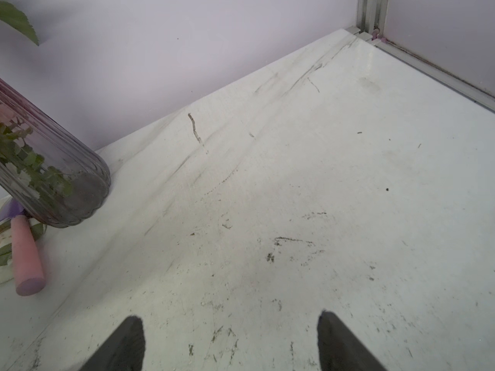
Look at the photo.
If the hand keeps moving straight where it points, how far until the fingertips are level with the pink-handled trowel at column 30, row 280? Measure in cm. About 13.9 cm.
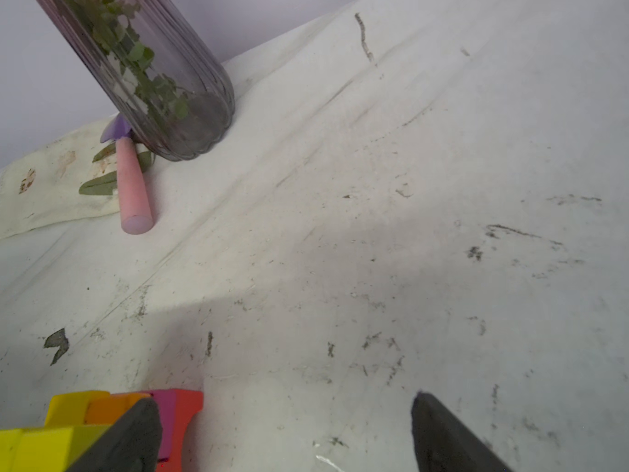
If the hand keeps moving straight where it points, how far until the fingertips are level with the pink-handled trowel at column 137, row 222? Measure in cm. About 18.5 cm.
